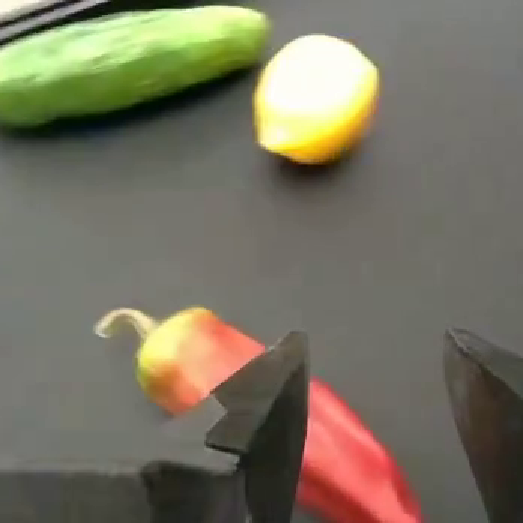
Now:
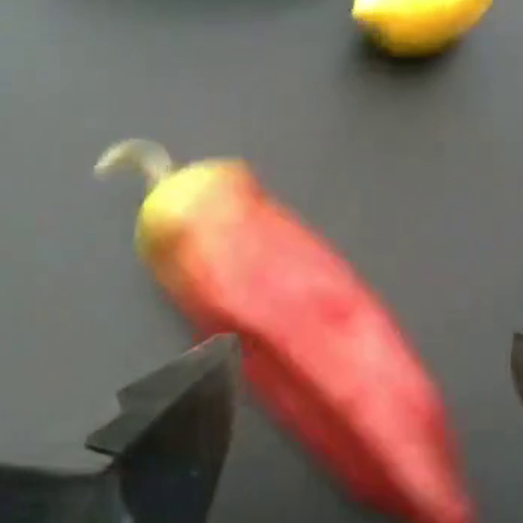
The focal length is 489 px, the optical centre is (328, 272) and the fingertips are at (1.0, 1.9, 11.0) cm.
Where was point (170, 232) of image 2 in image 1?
[164, 372]
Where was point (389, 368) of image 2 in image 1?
[346, 438]
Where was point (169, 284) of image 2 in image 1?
[170, 409]
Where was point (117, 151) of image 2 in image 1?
[108, 320]
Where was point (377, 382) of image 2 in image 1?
[340, 449]
